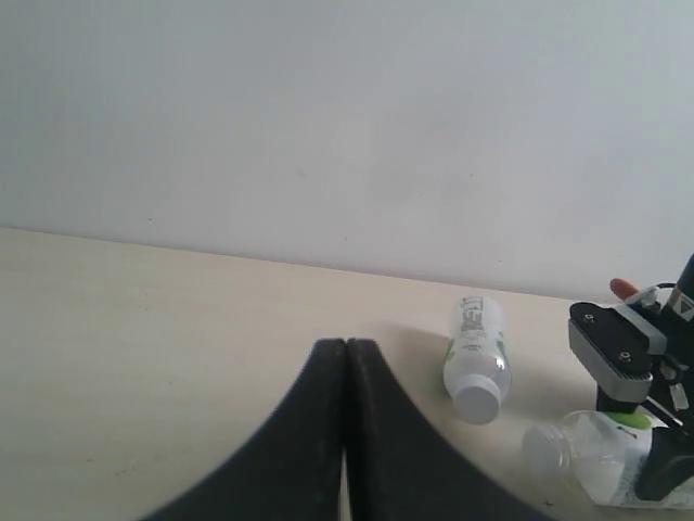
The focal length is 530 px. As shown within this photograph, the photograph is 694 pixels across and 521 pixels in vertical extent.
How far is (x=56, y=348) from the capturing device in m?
0.460

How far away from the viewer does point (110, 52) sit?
58.8 centimetres

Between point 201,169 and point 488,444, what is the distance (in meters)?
0.444

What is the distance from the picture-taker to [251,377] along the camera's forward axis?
481 mm

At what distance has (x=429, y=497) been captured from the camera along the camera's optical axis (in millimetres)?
62

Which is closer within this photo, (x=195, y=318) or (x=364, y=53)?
(x=195, y=318)

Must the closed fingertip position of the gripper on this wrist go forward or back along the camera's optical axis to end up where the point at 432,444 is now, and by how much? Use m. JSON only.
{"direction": "back", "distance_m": 0.043}

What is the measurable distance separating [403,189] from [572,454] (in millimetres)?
397

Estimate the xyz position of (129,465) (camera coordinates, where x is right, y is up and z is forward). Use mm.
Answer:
(-147, -155, 367)

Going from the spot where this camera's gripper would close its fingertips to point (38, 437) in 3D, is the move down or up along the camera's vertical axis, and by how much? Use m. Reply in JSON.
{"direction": "down", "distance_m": 0.107}

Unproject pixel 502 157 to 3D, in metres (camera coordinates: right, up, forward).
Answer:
(0.212, 0.106, 0.722)

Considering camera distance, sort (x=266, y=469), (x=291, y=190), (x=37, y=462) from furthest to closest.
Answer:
(x=291, y=190) > (x=37, y=462) > (x=266, y=469)

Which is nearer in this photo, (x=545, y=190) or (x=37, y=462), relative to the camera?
(x=37, y=462)

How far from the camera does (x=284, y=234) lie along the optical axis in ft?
2.349

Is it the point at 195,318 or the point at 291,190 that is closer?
the point at 195,318

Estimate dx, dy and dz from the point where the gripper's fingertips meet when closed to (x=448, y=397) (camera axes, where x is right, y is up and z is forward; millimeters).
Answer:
(98, -124, 398)

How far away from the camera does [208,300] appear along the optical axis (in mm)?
588

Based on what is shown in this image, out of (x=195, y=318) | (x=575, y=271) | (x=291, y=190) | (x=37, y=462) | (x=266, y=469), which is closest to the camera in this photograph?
(x=266, y=469)

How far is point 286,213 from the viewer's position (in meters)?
0.704

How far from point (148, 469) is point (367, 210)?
17.17 inches

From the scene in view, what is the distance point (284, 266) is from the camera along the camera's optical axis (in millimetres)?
710

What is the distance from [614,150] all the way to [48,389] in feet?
2.375

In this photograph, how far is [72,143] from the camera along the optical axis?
2.044 ft

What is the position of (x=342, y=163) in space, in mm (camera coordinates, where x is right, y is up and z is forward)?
(-4, 94, 686)

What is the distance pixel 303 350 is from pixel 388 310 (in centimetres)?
15.6

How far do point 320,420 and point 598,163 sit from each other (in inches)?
30.22

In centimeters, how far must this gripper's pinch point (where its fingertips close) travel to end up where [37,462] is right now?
32.9
